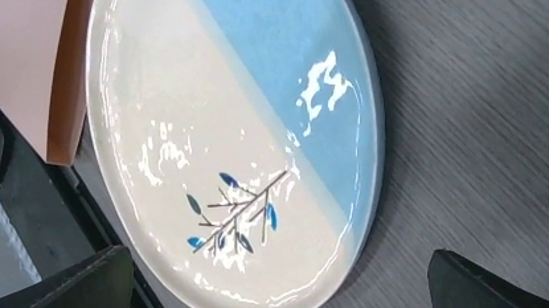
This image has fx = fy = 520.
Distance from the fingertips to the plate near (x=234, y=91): 0.114 m.
